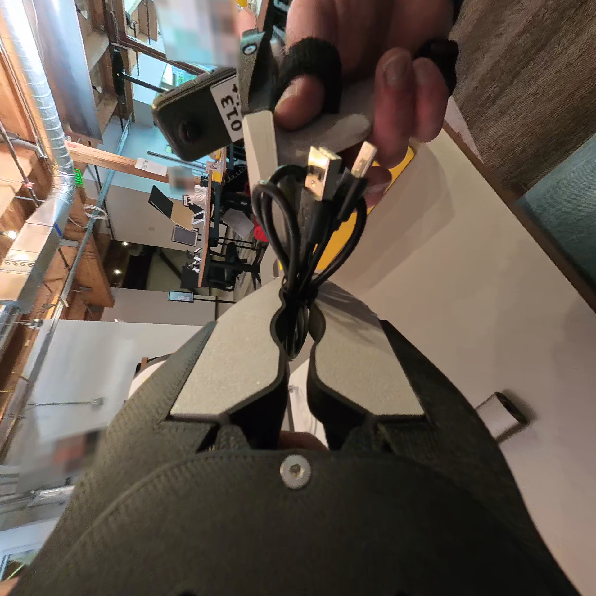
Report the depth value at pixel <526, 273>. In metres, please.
around 0.220 metres
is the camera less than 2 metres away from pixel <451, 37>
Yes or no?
yes
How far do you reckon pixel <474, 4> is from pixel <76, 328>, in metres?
around 5.762 metres
